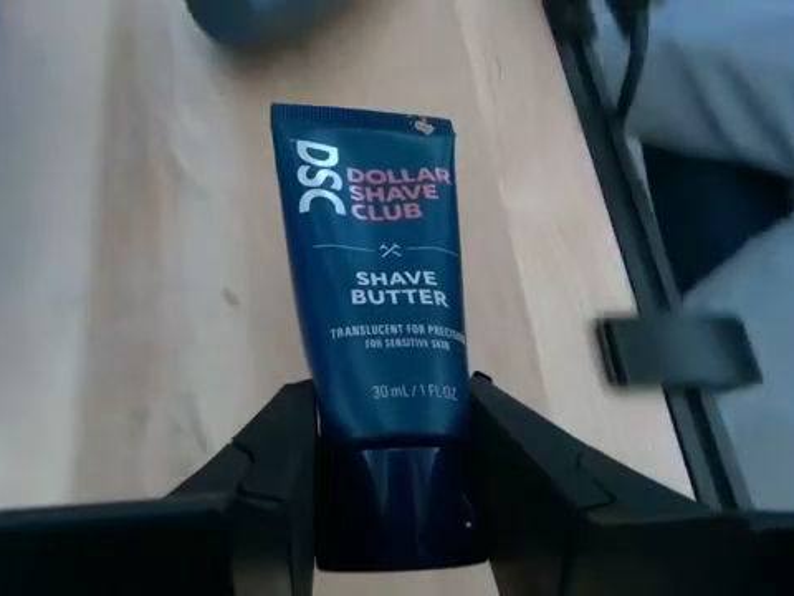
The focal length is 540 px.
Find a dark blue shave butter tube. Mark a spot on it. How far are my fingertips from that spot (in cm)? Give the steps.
Where the fingertips would meet: at (393, 397), depth ≈ 11.0 cm
Dark blue shave butter tube: at (366, 174), depth ≈ 10.5 cm
Ahead = object depth - fingertip depth = 10.5 - 11.0 = -0.5 cm
Right of the fingertips ≈ -0.6 cm
Down from the fingertips ≈ -4.4 cm
Total distance = √(ahead² + right² + down²) = √((-0.5)² + (-0.6)² + (-4.4)²) = 4.5 cm
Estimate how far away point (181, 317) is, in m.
0.16
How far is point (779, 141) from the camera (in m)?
0.56
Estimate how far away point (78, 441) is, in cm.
14.3
